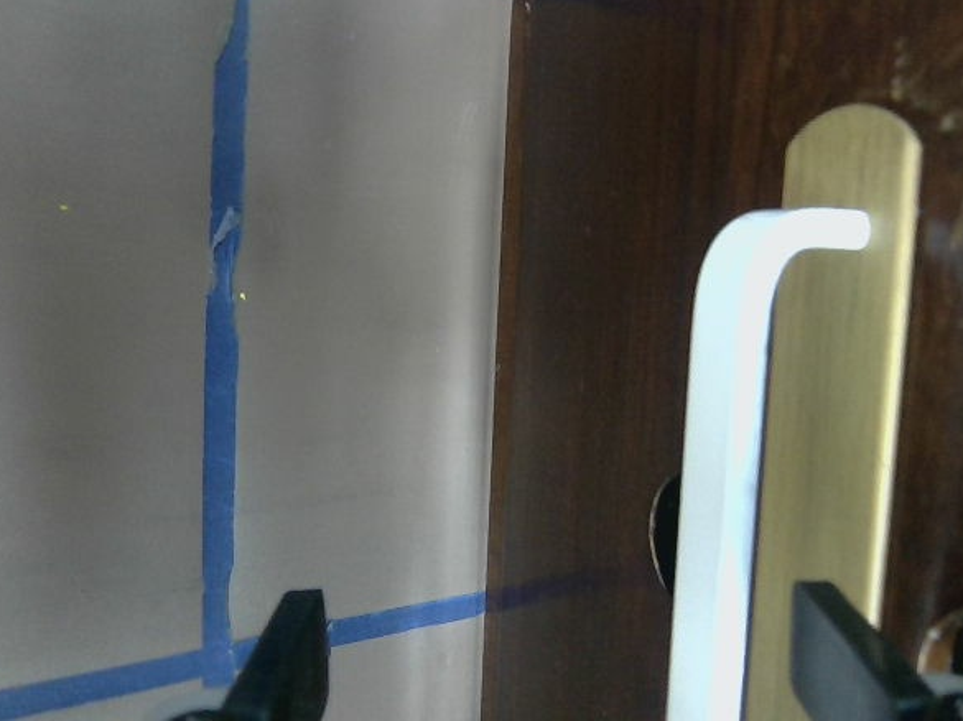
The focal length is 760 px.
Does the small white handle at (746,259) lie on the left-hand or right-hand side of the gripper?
right
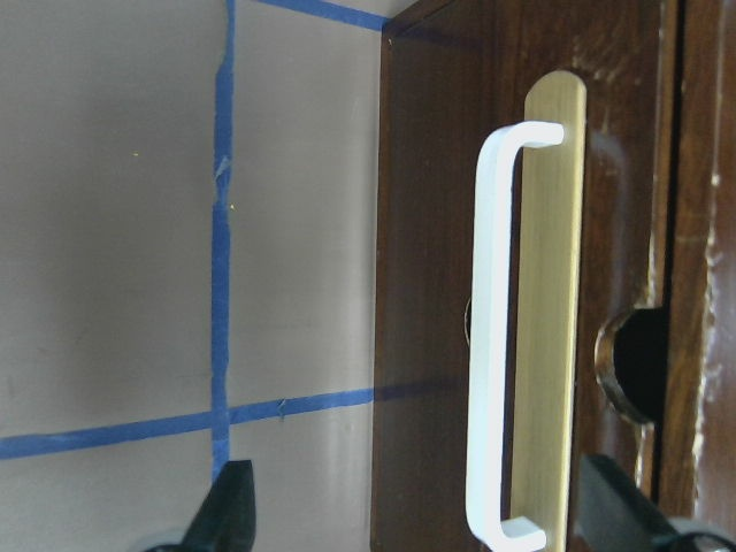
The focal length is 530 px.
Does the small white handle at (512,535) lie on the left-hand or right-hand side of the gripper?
right
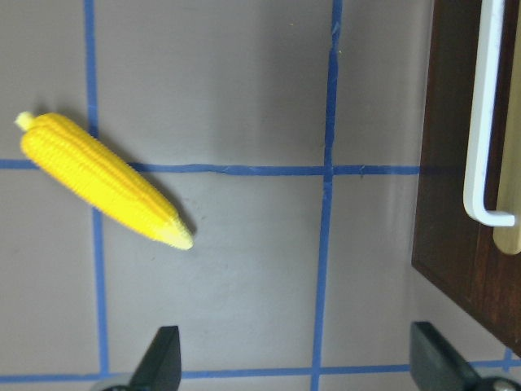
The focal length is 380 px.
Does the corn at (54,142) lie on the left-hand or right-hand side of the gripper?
left
